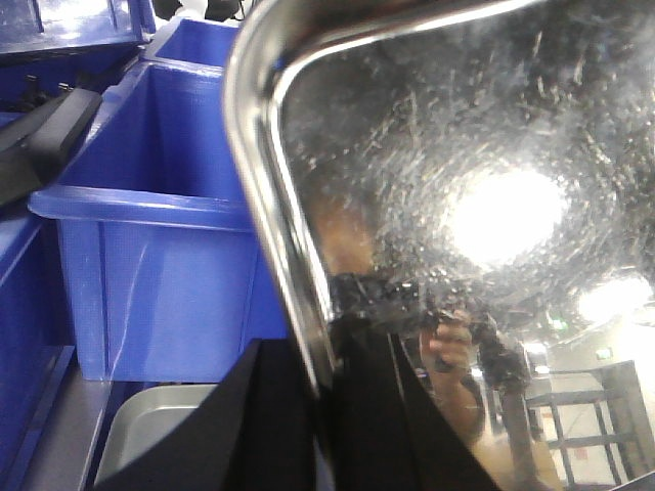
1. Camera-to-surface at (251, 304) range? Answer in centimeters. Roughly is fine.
40 centimetres
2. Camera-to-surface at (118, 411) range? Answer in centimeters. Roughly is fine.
40 centimetres
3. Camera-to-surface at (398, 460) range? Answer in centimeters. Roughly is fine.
8 centimetres
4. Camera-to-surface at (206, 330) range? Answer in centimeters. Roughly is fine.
40 centimetres
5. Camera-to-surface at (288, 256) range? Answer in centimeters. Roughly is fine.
12 centimetres
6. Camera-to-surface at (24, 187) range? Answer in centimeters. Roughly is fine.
32 centimetres
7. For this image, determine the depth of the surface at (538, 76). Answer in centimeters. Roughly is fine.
13 centimetres
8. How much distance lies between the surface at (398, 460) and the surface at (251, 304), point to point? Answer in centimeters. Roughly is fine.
33 centimetres
